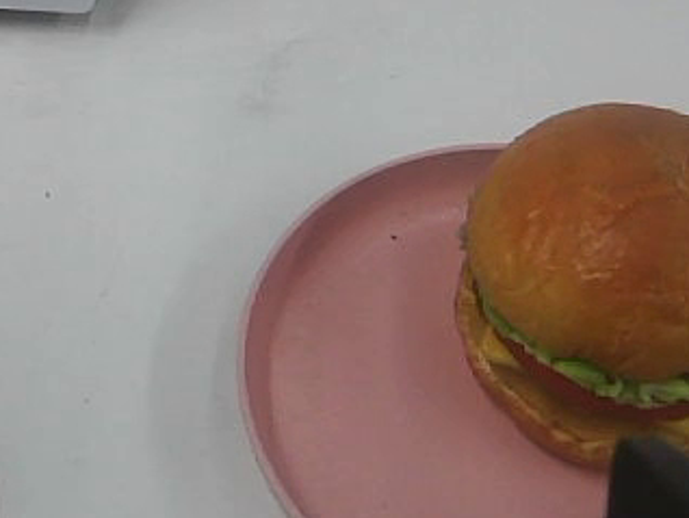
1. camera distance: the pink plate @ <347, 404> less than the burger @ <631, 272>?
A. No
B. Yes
A. No
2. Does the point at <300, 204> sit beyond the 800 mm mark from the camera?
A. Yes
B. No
B. No
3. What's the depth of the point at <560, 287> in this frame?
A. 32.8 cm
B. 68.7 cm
A. 32.8 cm
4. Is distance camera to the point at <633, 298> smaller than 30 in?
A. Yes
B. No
A. Yes
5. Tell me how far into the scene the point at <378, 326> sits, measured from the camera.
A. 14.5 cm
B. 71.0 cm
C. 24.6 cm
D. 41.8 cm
D. 41.8 cm
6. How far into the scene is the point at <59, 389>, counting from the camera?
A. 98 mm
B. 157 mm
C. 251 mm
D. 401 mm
D. 401 mm
